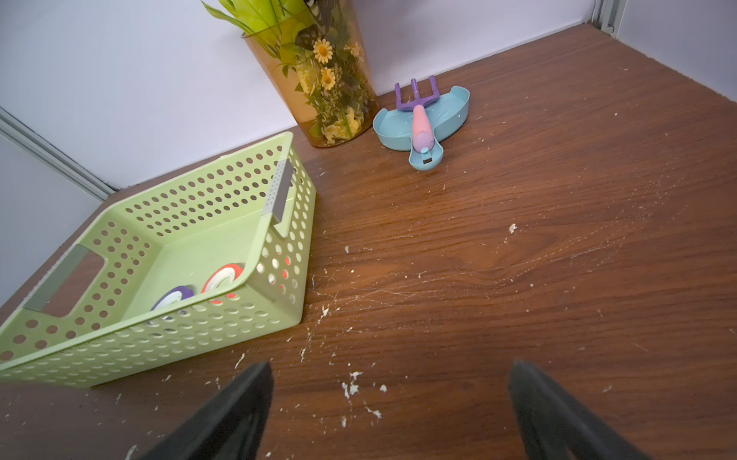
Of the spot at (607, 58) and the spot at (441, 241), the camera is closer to the spot at (441, 241).
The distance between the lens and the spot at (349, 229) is 306 millimeters.
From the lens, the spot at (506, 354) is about 179 millimeters away.
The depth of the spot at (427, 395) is 180 millimeters.
